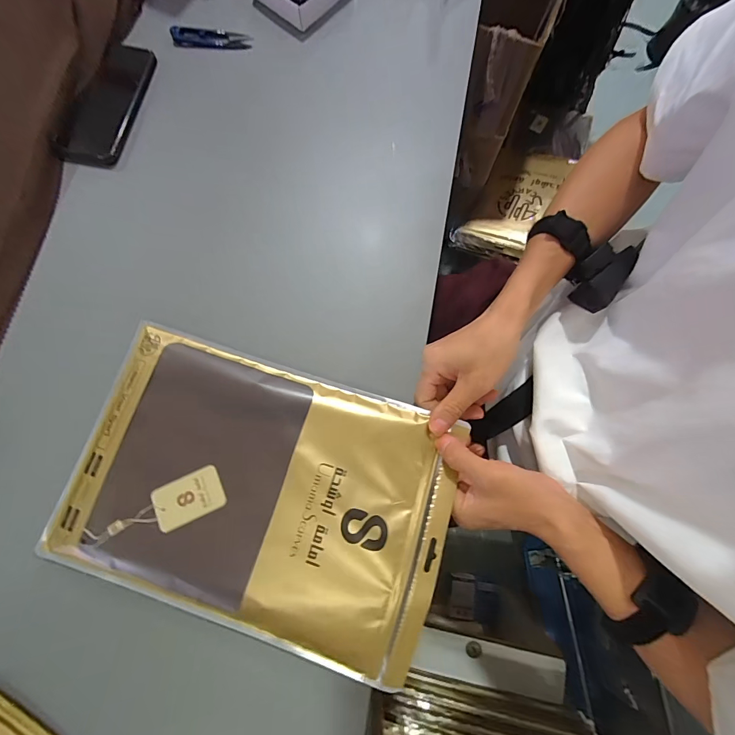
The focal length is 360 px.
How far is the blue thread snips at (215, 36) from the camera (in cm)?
46.5
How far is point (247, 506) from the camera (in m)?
0.33
